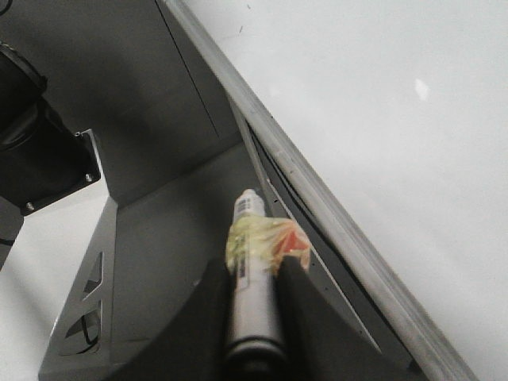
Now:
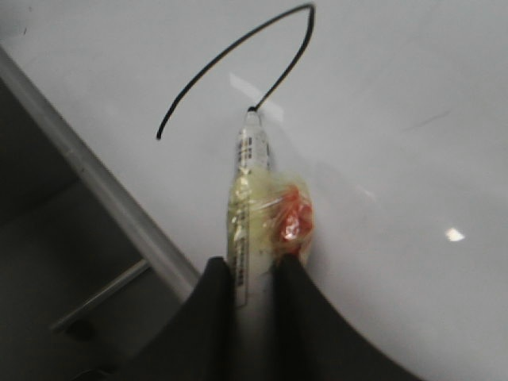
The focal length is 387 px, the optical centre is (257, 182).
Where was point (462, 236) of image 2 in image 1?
out of view
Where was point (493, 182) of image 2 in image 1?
out of view
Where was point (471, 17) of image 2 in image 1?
out of view
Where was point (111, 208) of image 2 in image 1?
[320, 214]
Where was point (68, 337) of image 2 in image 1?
hidden
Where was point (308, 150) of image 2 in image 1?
out of view
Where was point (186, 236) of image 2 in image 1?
[406, 262]
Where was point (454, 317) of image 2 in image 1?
out of view
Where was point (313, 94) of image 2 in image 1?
out of view
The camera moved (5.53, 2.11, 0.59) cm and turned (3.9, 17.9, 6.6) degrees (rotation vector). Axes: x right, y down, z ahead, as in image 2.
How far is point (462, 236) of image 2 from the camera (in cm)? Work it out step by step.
Match in image 1: out of view, so can't triangulate
Estimated depth ≈ 13.9 cm
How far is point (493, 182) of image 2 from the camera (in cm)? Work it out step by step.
Match in image 1: out of view, so can't triangulate
Estimated depth ≈ 13.4 cm
